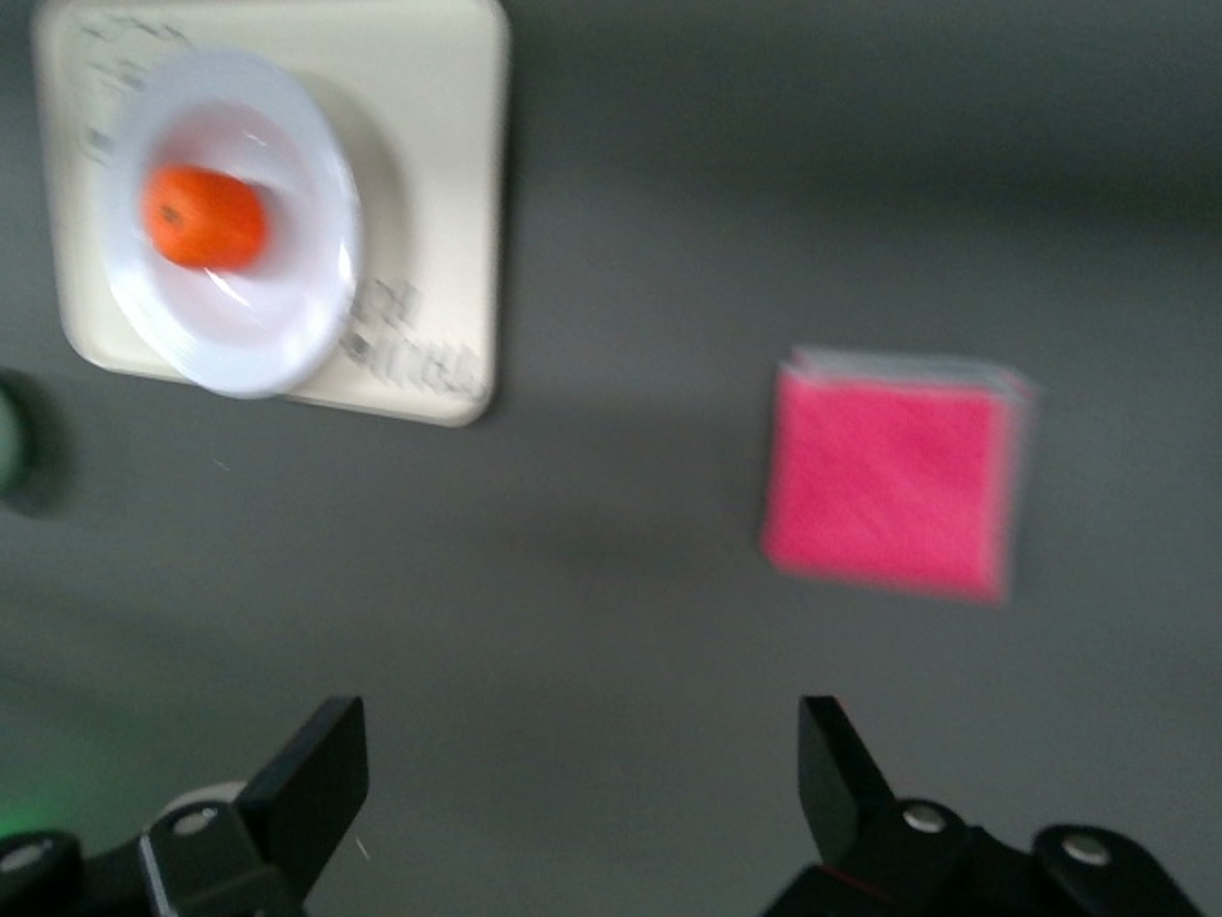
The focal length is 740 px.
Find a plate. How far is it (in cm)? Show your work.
Position in the image: (249, 333)
Edges: (231, 50), (231, 396)
Apparent size = 396 - 50 = 346 px
Physical size ≈ 22.9 cm
Distance from the camera = focal length × physical size / apparent size = 740 × 22.9 / 346 = 49.0 cm
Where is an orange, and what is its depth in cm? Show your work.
Position in the image: (205, 220)
Edges: (196, 268), (212, 170)
Apparent size = √((212 - 196)² + (268 - 170)²) = 99 px
Physical size ≈ 6.5 cm
Distance from the camera = focal length × physical size / apparent size = 740 × 6.5 / 99 = 48.6 cm
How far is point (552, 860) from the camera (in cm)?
54.9
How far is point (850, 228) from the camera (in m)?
0.395
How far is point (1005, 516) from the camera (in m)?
0.398
